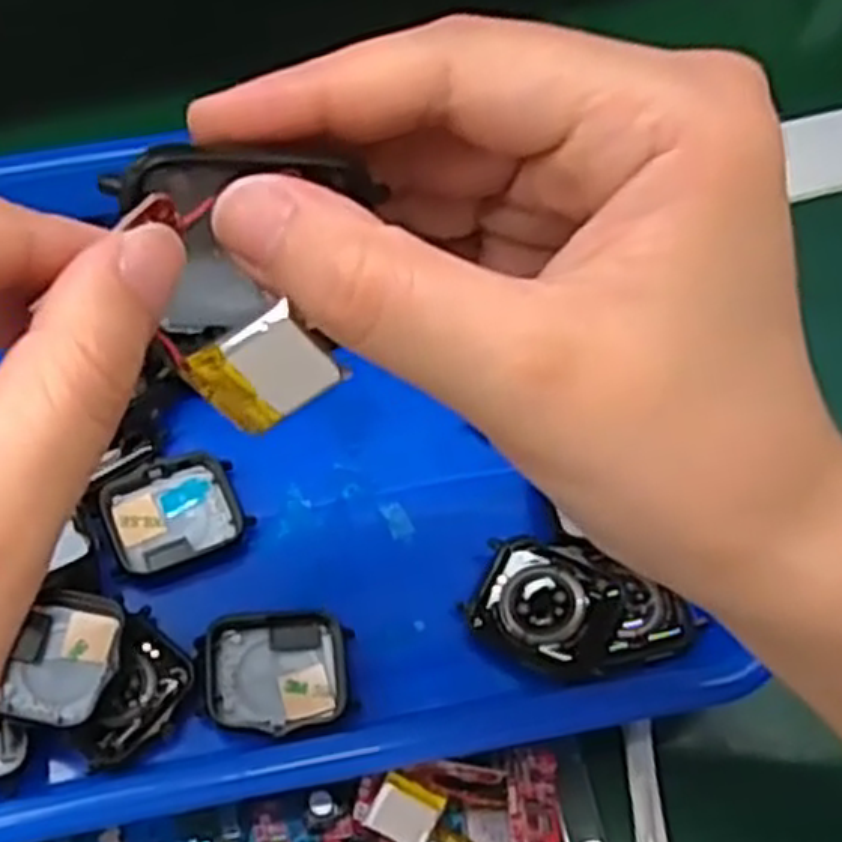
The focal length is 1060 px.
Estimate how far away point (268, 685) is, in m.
0.314
